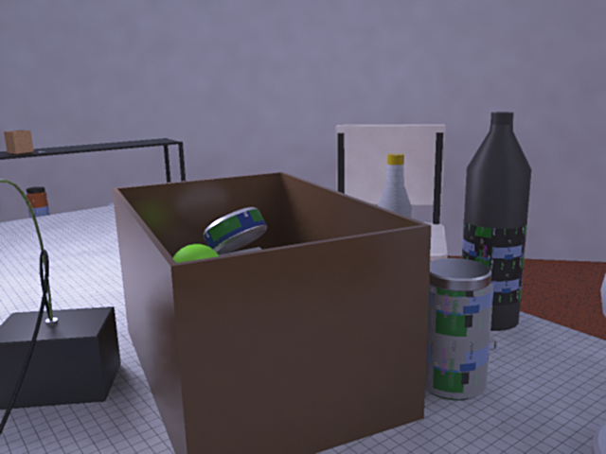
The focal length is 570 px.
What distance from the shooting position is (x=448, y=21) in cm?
298.9

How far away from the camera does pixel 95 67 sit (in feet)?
11.333

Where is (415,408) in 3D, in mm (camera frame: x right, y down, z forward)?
(121, 196, 612)

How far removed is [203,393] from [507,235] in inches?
19.31

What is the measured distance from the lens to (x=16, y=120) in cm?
365.7

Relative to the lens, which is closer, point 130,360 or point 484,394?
point 484,394

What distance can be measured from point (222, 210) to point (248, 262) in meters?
0.386

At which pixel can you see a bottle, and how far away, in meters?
(498, 216), 0.781 meters

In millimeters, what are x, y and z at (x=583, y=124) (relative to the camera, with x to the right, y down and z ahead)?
(1484, -543, 2987)

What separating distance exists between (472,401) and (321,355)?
222 millimetres

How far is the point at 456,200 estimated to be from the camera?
322.3 centimetres

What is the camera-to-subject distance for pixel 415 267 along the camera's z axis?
1.861 feet

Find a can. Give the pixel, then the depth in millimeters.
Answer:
(235, 230), 748 millimeters

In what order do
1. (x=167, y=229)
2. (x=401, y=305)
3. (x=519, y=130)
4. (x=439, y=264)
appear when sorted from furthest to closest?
(x=519, y=130) → (x=167, y=229) → (x=439, y=264) → (x=401, y=305)

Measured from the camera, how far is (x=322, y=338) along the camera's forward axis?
0.539m

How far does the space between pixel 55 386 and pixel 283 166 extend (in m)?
2.783

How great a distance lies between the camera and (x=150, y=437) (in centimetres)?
59.9

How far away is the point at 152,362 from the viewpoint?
63.7 centimetres

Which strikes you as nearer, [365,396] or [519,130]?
[365,396]
